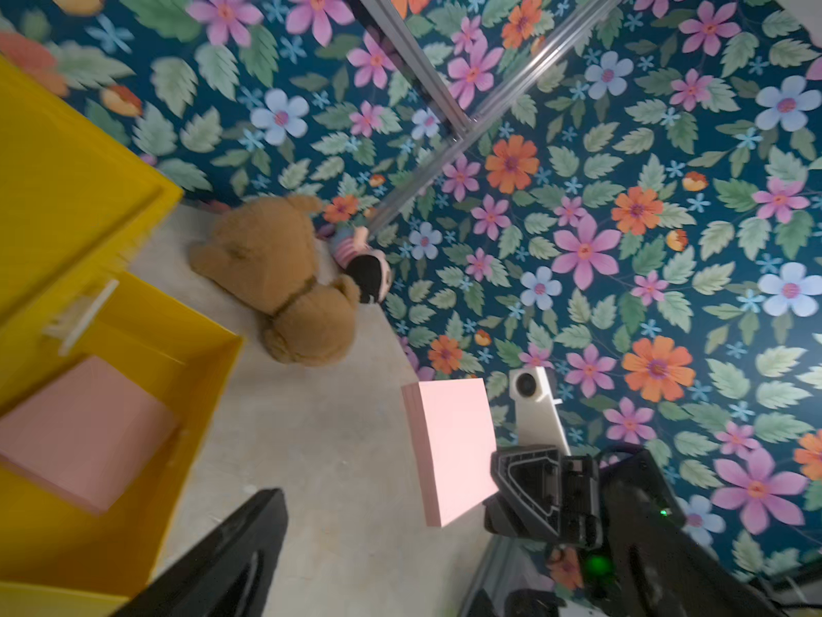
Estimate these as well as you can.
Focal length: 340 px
(1) So how far away from us is the pink note in this picture?
Solution: 21.5 cm
